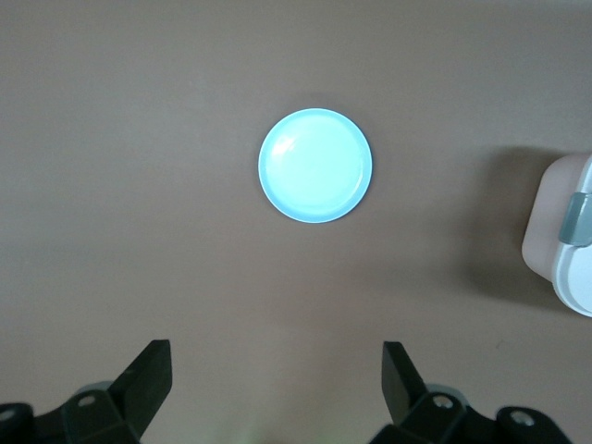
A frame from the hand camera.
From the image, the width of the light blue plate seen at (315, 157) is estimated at 18.5 centimeters.
